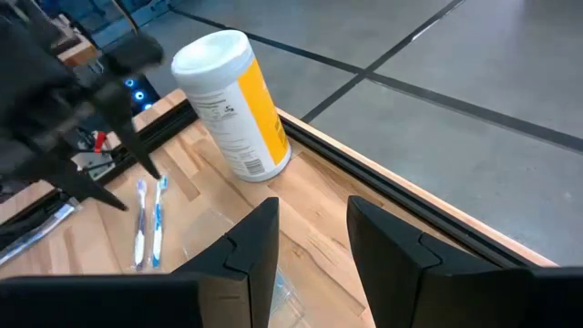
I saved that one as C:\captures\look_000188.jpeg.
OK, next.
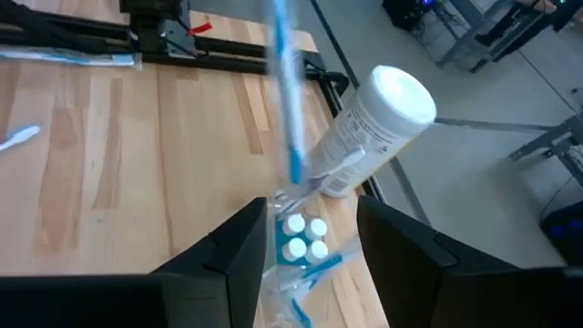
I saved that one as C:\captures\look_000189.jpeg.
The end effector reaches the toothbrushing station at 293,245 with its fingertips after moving 0.7 centimetres to the left, 15.5 centimetres down and 19.2 centimetres forward.
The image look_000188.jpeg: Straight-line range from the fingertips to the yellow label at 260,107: 31.4 centimetres.
